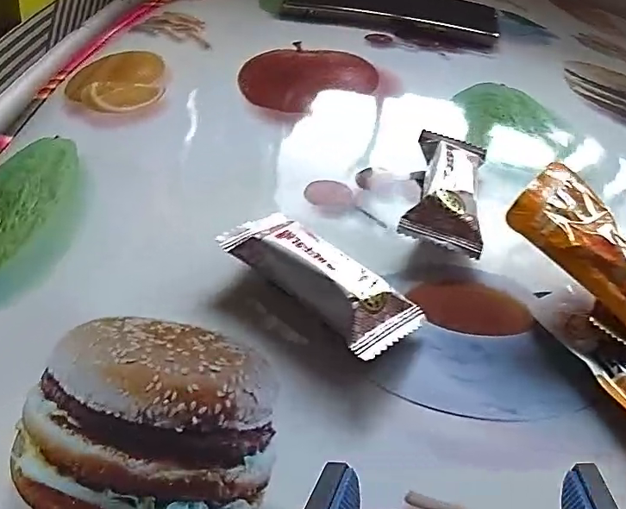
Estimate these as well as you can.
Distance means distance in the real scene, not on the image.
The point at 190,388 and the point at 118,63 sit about 24cm from each other.
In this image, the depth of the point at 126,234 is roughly 22cm.
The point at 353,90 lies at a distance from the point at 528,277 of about 15cm.
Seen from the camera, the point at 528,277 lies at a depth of 21cm.
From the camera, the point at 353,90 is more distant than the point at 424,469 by 15cm.
